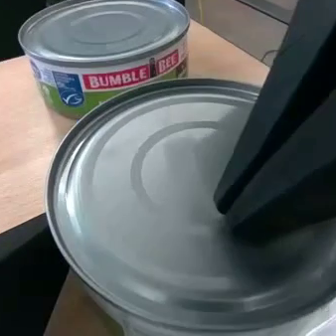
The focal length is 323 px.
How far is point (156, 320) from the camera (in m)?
0.069
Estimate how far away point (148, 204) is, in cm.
8.9
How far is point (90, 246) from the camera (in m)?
0.080
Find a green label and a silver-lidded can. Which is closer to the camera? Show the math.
Green label: at (72, 93), depth ≈ 15.2 cm
Silver-lidded can: at (180, 207), depth ≈ 8.8 cm
Compare the depths: 8.8 < 15.2
Closer to the camera: silver-lidded can
